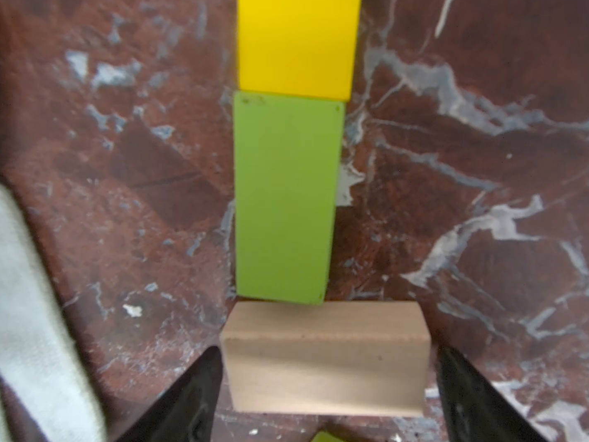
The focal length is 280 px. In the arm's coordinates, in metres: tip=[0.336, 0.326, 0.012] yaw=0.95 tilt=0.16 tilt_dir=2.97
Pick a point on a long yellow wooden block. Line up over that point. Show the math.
Long yellow wooden block: pixel (334, 358)
Where the gripper would land: (331, 357)
Offset right in the image ~ 0.001 m
Offset up in the image ~ 0.012 m
Image right, in the arm's axes = (cos(yaw), sin(yaw)) = (cos(0.95), sin(0.95)) = (0.582, 0.813)
Image up, in the arm's axes = (-sin(yaw), cos(yaw)) = (-0.813, 0.582)
Move = offset right * image right + offset up * image up = 0.001 * (0.582, 0.813) + 0.012 * (-0.813, 0.582) = (-0.009, 0.008) m
Target = tip + move = (0.336, 0.326) + (-0.009, 0.008) = (0.327, 0.334) m
Distance to move = sqrt((-0.009)**2 + 0.008**2) = 0.012 m
Lined up before moving (within 0.02 m)? 0.012 < 0.02, so yes
